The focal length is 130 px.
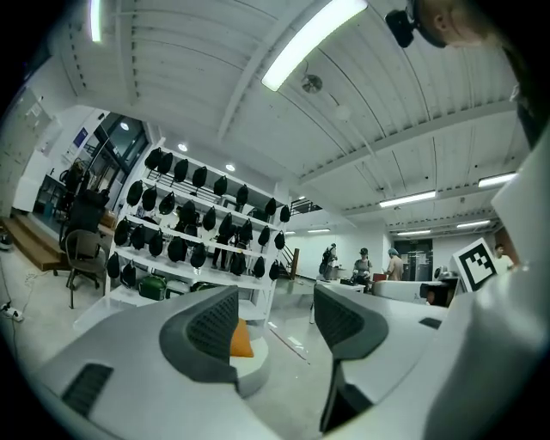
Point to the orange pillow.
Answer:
(241, 339)

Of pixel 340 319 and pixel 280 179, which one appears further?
pixel 280 179

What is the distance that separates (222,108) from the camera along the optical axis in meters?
1.52

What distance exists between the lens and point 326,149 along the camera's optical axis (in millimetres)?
1998

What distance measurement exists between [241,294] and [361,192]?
11.209 ft

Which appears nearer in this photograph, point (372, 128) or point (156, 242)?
point (156, 242)

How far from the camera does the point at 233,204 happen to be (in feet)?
5.50

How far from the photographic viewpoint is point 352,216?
375.3 centimetres

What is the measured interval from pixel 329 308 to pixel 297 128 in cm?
225.9

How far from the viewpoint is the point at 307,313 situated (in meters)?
2.31

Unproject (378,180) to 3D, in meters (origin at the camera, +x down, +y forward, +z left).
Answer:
(-0.900, 2.262, -2.113)

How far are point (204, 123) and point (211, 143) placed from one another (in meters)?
0.39

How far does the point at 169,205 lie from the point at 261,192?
1.13 metres

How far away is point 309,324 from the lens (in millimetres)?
1818

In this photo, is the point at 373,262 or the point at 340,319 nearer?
the point at 340,319

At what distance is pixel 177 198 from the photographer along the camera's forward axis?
126.1 centimetres

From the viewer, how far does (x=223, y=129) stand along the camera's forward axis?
1.73 meters

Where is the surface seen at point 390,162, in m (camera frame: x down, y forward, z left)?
(-1.050, 1.731, -1.968)
